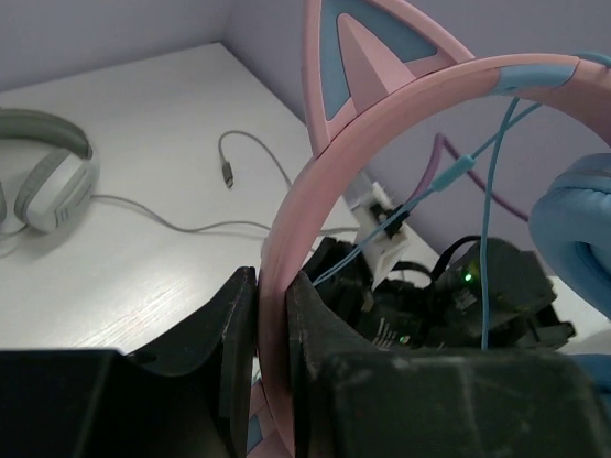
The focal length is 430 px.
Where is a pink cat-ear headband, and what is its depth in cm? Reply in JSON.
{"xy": [381, 66], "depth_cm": 11.9}
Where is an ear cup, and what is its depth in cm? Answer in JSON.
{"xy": [585, 218], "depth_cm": 13.6}
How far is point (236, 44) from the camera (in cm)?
94.9
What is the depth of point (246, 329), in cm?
10.8
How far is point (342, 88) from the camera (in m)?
0.120
